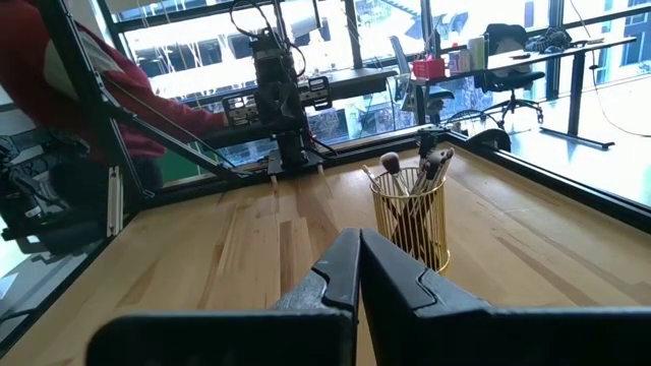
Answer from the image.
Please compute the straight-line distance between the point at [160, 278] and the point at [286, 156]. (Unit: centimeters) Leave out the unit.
38.1
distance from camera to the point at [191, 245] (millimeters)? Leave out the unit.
529
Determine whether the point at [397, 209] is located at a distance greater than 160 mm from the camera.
Yes.
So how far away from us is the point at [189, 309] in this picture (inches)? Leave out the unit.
14.8
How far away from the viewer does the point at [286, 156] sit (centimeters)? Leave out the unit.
75.2
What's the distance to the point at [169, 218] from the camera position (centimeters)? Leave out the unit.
65.8
